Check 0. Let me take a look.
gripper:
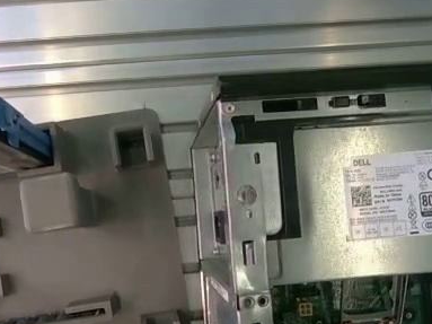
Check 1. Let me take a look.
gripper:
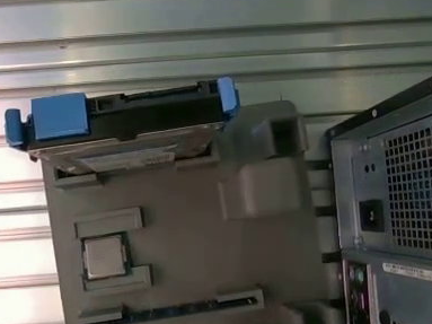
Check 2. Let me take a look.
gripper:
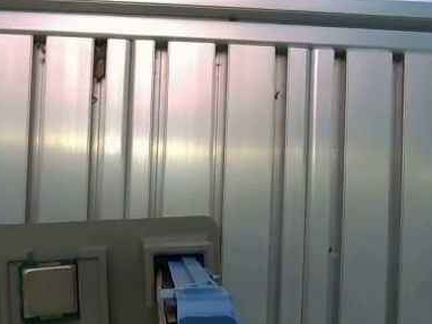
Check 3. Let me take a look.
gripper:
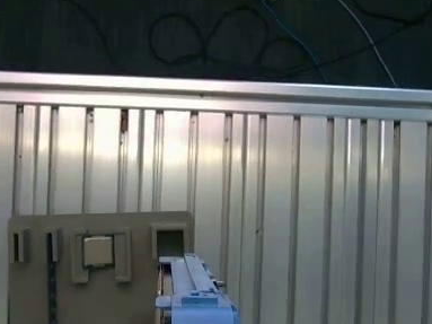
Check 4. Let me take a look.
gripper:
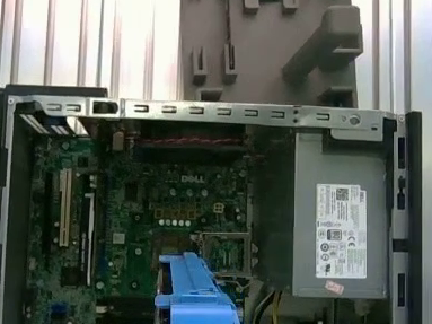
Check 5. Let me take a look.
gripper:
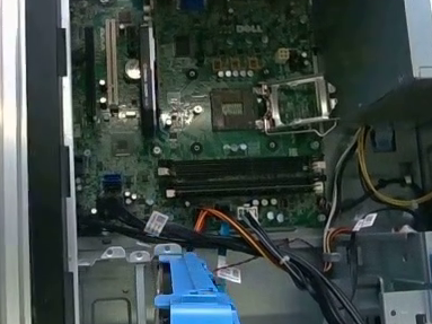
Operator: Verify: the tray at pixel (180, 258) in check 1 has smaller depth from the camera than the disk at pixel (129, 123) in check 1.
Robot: nope
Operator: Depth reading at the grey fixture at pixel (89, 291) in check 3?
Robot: approx. 0.477 meters
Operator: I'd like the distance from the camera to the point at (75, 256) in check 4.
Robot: approx. 0.478 meters
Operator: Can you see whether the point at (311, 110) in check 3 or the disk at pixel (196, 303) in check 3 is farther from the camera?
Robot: the point at (311, 110) in check 3
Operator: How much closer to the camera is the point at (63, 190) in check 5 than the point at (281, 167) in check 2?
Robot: 0.046 meters
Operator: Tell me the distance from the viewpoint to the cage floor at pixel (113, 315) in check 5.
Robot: approx. 0.407 meters
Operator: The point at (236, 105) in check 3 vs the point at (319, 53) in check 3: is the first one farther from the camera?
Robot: nope
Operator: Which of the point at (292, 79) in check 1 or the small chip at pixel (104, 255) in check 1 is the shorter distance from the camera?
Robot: the small chip at pixel (104, 255) in check 1
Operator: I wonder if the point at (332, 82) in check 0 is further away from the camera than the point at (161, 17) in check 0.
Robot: nope
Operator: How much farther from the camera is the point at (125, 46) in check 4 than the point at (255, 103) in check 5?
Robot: 0.086 meters
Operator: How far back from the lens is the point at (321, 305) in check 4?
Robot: approx. 0.523 meters
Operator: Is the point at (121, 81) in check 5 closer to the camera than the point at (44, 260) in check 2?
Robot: nope
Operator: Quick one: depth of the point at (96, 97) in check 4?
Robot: approx. 0.380 meters
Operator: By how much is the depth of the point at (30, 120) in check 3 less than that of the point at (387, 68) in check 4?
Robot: 0.091 meters
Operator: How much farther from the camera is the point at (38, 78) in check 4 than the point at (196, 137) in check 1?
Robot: 0.264 meters
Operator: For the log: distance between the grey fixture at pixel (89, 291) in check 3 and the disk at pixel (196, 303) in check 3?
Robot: approx. 0.387 meters
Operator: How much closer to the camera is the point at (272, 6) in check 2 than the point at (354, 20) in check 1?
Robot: 0.107 meters
